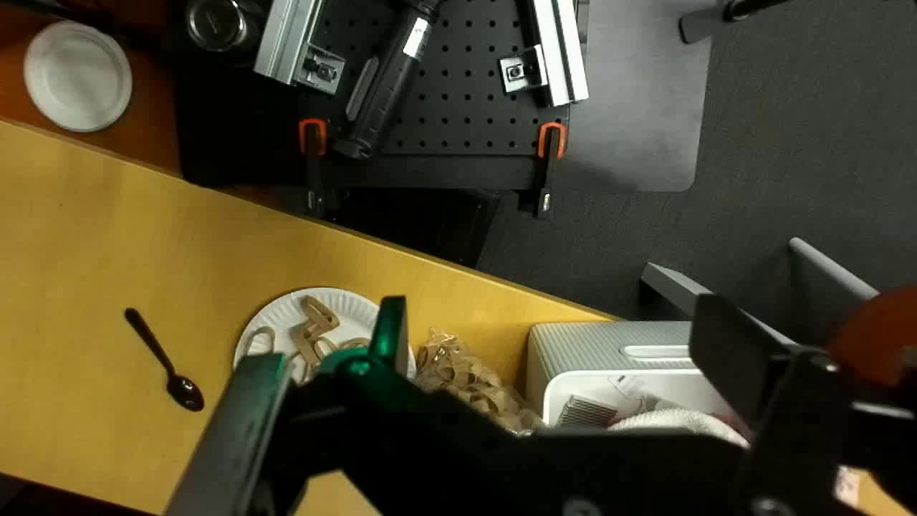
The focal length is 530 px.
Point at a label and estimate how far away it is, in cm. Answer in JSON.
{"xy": [415, 45], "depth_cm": 54.8}
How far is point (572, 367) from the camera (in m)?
0.52
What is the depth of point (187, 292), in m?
0.64
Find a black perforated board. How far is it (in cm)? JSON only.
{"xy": [460, 119], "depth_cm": 59.4}
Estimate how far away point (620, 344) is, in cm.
57.7
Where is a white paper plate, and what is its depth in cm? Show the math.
Pixel: (77, 69)
Edge pixels: (54, 122), (100, 32)
Apparent span = sqrt((100 - 54)**2 + (122 - 32)**2) = 101 px
Real span ~ 12.2 cm
Depth = focal length * real span / apparent span = 530 * 12.2 / 101 = 64.0 cm
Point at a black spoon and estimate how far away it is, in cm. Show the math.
Pixel: (183, 389)
Edge pixels: (124, 315), (199, 410)
Apparent span = sqrt((199 - 124)**2 + (410 - 315)**2) = 121 px
Real span ~ 14.8 cm
Depth = focal length * real span / apparent span = 530 * 14.8 / 121 = 64.8 cm
